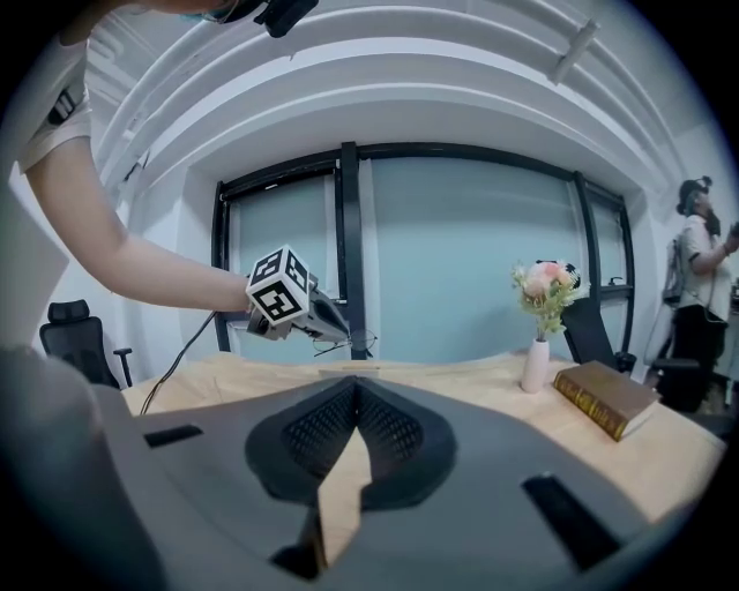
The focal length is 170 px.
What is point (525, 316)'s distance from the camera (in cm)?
78.1

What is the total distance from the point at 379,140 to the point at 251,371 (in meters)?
1.19

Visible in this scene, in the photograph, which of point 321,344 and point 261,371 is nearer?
point 261,371

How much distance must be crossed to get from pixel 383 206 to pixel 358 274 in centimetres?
39.7

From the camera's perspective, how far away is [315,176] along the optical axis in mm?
821

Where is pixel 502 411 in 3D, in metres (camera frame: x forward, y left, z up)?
(0.251, -0.275, -0.231)

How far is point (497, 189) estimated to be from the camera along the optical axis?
2.495 feet

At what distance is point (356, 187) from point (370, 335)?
746mm

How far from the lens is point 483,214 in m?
0.78

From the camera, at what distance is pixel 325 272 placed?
91.4 centimetres

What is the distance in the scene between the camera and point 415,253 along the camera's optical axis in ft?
2.77

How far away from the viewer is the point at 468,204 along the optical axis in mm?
791

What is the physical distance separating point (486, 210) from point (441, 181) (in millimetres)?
292

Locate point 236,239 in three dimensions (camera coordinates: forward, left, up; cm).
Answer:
(96.0, 83.6, 36.4)

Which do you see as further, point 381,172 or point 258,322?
point 381,172

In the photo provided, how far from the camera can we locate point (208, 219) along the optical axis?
0.82 metres

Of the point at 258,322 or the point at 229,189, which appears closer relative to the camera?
the point at 258,322
